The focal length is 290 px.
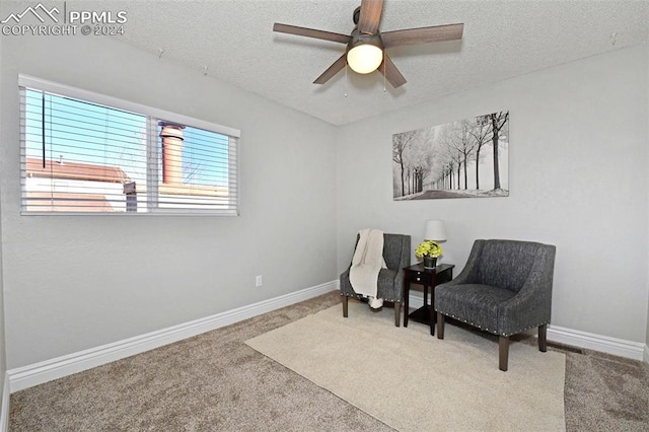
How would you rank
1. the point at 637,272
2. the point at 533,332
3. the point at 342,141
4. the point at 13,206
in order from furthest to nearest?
the point at 342,141
the point at 533,332
the point at 637,272
the point at 13,206

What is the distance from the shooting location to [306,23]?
207cm

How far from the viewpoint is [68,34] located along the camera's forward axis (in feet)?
6.70

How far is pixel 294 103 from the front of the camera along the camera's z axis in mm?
3510

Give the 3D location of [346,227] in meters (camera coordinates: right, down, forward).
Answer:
(0.33, 0.17, 4.28)

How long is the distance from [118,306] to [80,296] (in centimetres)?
26

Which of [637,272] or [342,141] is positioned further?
[342,141]

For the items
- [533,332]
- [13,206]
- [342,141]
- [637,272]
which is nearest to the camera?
[13,206]

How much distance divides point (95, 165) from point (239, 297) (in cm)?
177

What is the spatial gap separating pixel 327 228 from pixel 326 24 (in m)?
2.66

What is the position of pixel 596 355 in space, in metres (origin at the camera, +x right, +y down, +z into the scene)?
(2.21, 1.13, 2.31)

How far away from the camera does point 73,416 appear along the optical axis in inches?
65.0

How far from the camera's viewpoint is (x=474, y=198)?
3059 mm

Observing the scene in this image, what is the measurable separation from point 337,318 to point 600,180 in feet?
8.88

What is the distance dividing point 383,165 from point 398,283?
1.65 meters

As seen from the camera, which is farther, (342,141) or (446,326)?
(342,141)

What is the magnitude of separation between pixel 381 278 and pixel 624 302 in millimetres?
1962

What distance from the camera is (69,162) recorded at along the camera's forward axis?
2041 mm

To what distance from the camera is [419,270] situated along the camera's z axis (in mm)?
2893

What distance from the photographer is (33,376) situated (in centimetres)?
191

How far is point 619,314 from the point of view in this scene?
7.67 ft

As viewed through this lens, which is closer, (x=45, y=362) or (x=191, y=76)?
(x=45, y=362)

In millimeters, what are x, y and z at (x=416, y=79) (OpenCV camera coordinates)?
(930, -1383, 2891)
